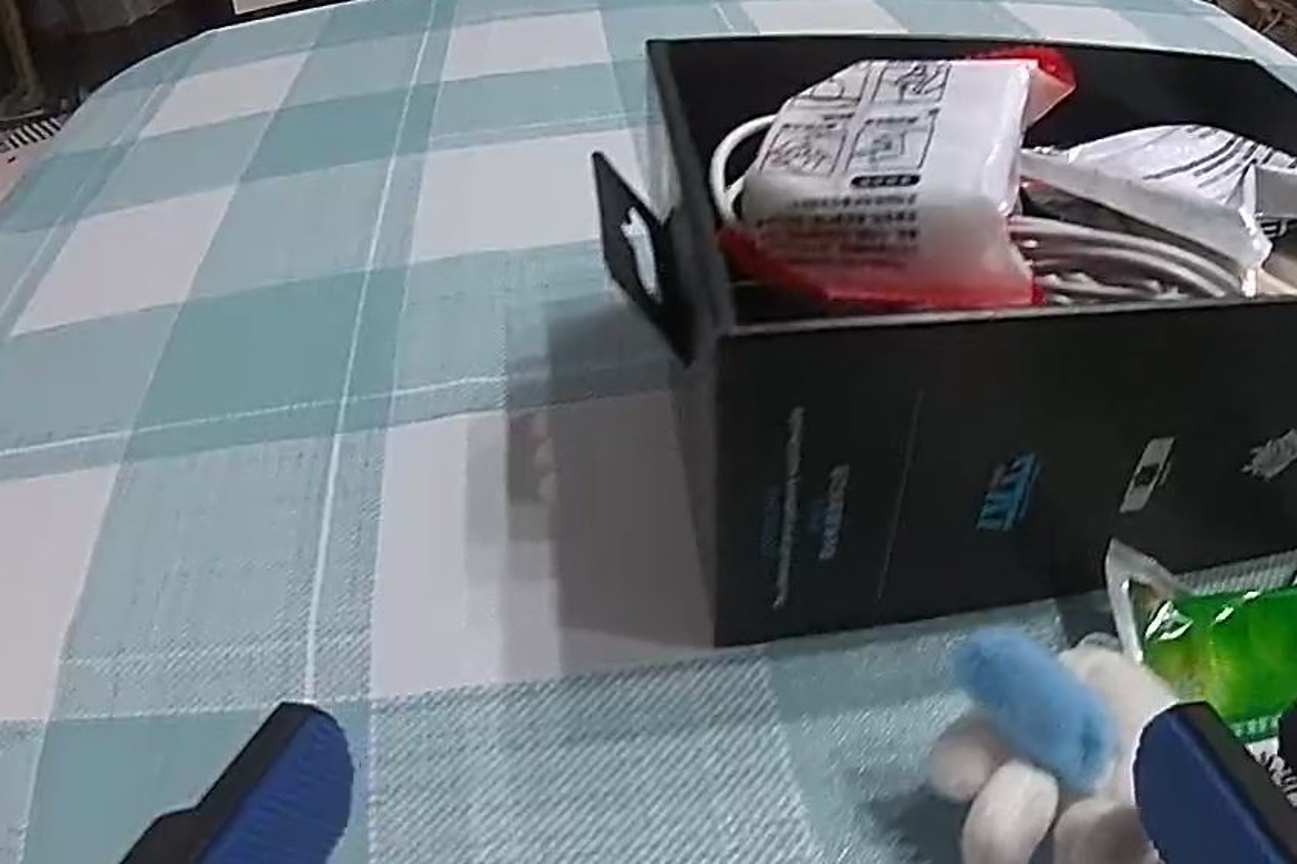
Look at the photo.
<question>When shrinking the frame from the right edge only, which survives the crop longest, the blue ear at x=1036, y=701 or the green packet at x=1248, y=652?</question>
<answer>the blue ear</answer>
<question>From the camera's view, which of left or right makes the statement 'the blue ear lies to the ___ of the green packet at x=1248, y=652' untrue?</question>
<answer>right</answer>
